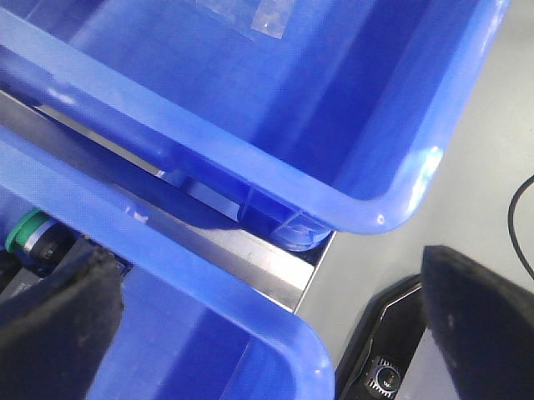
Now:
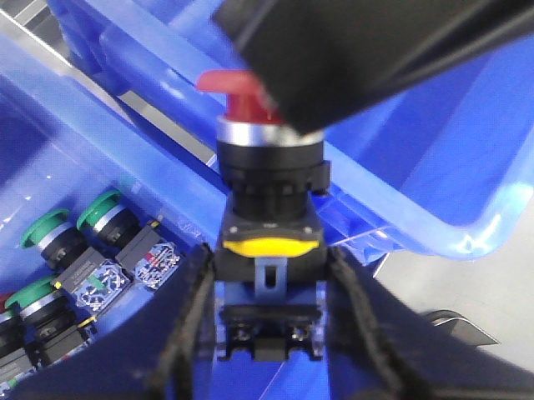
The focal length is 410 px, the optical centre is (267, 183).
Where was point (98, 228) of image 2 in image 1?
[28, 247]
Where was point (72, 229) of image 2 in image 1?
[2, 252]
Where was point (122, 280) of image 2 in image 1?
hidden
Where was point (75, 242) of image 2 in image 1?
[6, 266]
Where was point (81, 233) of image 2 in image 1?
[13, 255]
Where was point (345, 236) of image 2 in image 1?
[279, 222]
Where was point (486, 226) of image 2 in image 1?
[395, 196]
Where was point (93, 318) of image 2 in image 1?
hidden
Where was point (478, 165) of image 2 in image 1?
[397, 134]
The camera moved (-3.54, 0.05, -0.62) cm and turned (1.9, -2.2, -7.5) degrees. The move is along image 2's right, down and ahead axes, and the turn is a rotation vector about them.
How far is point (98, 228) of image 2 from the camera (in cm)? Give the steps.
Same point in image 1: (28, 247)
Lens distortion: small
With the camera's turn undone = (28, 247) rotated by (-1.9, 2.2, 7.5) degrees = (41, 229)
Parallax in x = 41 - 98 = -57 px
Pixels from centre = 41 - 267 = -226 px
Depth = (focal length * move right - pixels from centre * move ahead) / parallax = (410 * (-3.54) - (-226) * (-0.62)) / (-57) = (-1451.4 - 140.12) / (-57) = -1591.52 / (-57) = 27.9 cm
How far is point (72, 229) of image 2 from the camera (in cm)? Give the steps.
Same point in image 1: (2, 252)
Lens distortion: small
With the camera's turn undone = (2, 252) rotated by (-1.9, 2.2, 7.5) degrees = (15, 231)
Parallax in x = 15 - 72 = -57 px
Pixels from centre = 15 - 267 = -252 px
Depth = (focal length * move right - pixels from centre * move ahead) / parallax = (410 * (-3.54) - (-252) * (-0.62)) / (-57) = (-1451.4 - 156.24) / (-57) = -1607.64 / (-57) = 28.2 cm
